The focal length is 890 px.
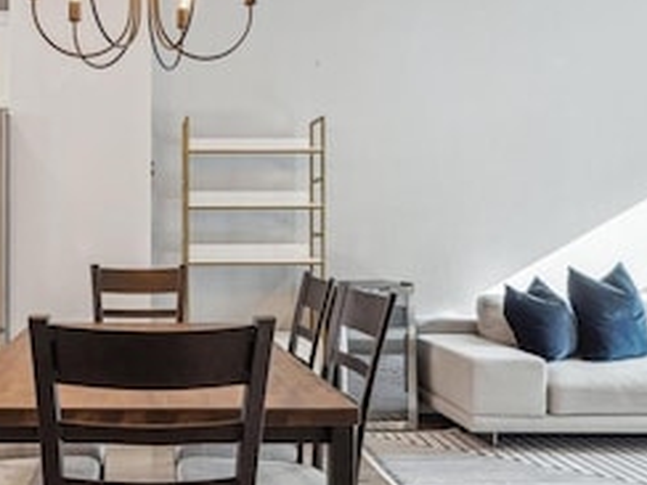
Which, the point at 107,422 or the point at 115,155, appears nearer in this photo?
the point at 107,422

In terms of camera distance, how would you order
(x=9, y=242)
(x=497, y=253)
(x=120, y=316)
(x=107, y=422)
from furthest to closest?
(x=497, y=253), (x=9, y=242), (x=120, y=316), (x=107, y=422)

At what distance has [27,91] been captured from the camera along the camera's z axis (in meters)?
4.52

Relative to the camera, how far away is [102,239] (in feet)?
15.2

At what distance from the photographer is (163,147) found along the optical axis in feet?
17.7

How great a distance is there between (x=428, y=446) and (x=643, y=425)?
41.9 inches

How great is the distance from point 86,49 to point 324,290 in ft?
7.78

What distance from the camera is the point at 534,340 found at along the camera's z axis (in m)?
5.03

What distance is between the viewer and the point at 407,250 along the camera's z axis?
573 centimetres

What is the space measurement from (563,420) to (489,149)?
1.80 m

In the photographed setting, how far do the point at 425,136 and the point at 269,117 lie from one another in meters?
0.98

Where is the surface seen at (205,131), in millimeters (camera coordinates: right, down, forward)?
(-736, -685, 5471)

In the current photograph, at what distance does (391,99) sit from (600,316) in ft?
5.74

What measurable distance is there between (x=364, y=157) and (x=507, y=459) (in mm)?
2042

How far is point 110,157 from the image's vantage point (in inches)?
182

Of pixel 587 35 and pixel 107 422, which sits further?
pixel 587 35

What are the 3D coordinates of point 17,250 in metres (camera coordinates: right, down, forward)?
(-1.61, 0.04, 4.51)

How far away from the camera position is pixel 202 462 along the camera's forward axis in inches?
99.6

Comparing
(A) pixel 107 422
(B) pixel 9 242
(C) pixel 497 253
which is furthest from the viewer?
(C) pixel 497 253

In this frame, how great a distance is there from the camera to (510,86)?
5.88m

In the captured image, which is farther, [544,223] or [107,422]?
[544,223]

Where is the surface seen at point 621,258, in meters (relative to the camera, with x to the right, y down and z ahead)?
(1.78, 0.10, 5.99)

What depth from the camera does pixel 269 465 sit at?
241 centimetres
